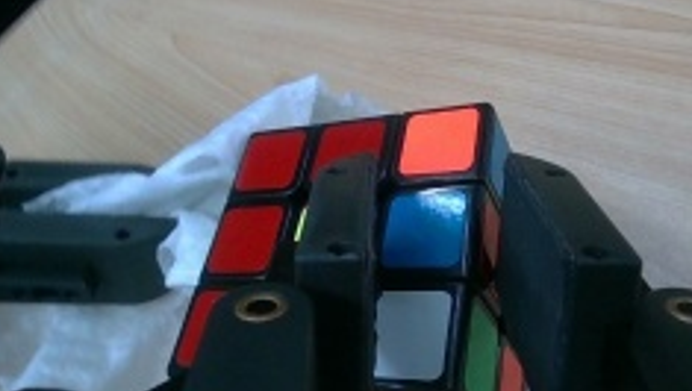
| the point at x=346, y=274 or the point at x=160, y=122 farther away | The point at x=160, y=122. |
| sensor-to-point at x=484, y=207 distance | 95 millimeters. |
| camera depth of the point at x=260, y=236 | 107 millimeters. |
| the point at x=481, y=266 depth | 93 millimeters. |
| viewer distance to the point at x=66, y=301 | 140 millimeters. |
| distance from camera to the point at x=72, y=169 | 154 millimeters. |
